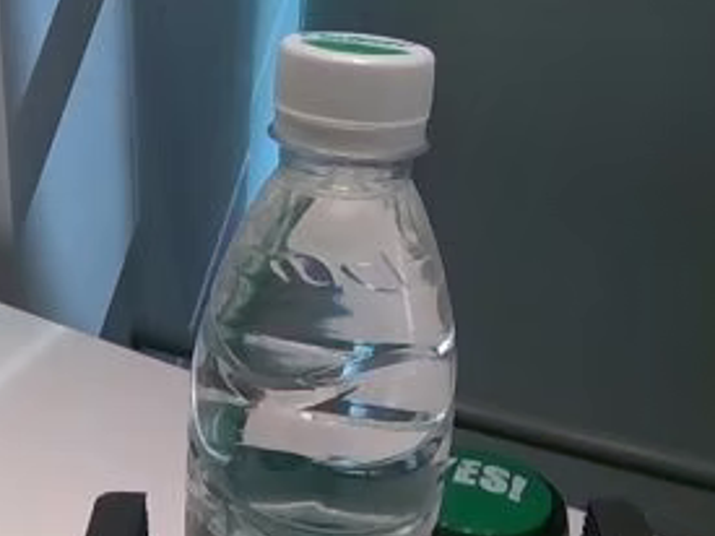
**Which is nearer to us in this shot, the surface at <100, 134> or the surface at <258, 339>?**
surface at <258, 339>

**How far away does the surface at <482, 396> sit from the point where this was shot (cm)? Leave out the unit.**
104.4

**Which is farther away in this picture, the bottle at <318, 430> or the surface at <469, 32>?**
surface at <469, 32>

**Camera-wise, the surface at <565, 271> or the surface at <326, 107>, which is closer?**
surface at <326, 107>

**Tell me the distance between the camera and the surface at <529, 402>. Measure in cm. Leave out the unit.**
102.9

